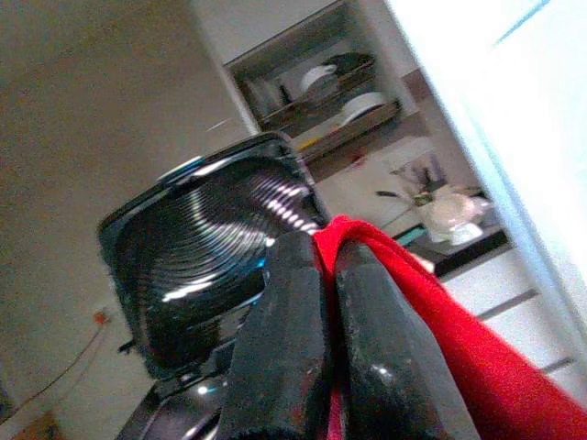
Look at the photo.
| the surface at x=359, y=296 depth from viewpoint | 7 cm |
| the surface at x=272, y=181 depth value | 78 cm |
| the surface at x=208, y=301 depth estimate | 78 cm |
| farther from camera (the surface at x=513, y=141 vs the surface at x=419, y=289) | the surface at x=513, y=141 |
| the surface at x=567, y=319 depth estimate | 30 cm |
| the surface at x=195, y=382 depth (from camera) | 80 cm |
| line length the surface at x=195, y=382 to the surface at x=208, y=301 | 19 cm |
